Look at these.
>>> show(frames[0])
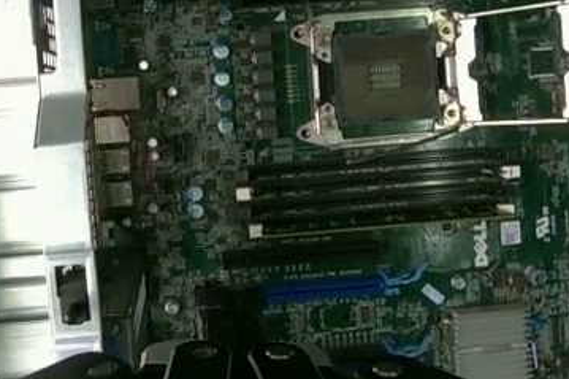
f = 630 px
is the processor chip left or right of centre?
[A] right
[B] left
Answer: [A]
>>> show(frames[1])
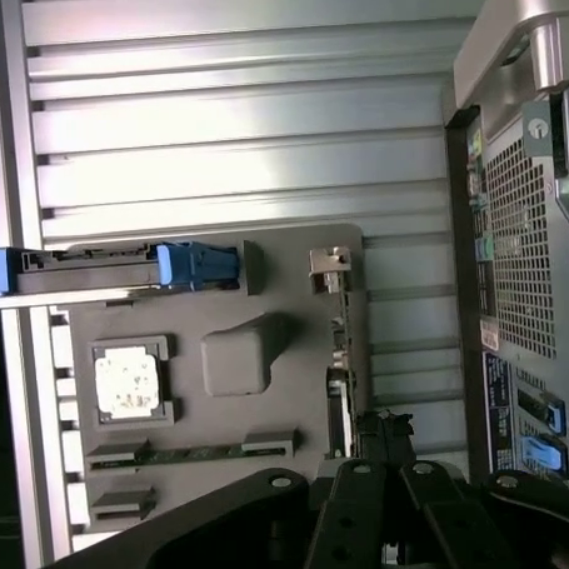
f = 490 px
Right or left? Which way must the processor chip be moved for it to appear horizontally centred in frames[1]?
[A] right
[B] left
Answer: [A]
